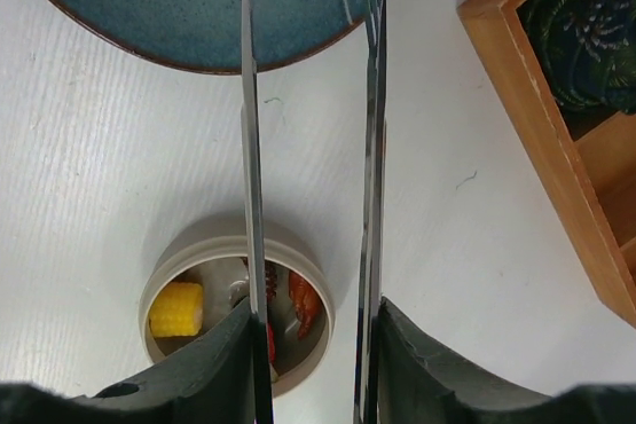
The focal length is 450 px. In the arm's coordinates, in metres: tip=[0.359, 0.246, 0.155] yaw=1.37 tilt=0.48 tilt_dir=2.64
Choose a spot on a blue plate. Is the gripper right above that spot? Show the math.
Blue plate: at (178, 21)
Going straight down, the gripper lands at: (282, 182)
Gap right in the picture ~ -0.050 m
Gap up in the picture ~ 0.088 m
Picture right, in the arm's axes = (cos(yaw), sin(yaw)) = (cos(1.37), sin(1.37)) = (0.199, 0.980)
Picture up, in the arm's axes = (-sin(yaw), cos(yaw)) = (-0.980, 0.199)
Move = gap right * picture right + gap up * picture up = -0.050 * (0.199, 0.980) + 0.088 * (-0.980, 0.199) = (-0.096, -0.031) m
Goal = tip + move = (0.359, 0.246) + (-0.096, -0.031) = (0.263, 0.215) m
Distance to move = sqrt((-0.096)**2 + (-0.031)**2) = 0.101 m
Lined up (within 0.02 m)? 0.101 >= 0.02, so no
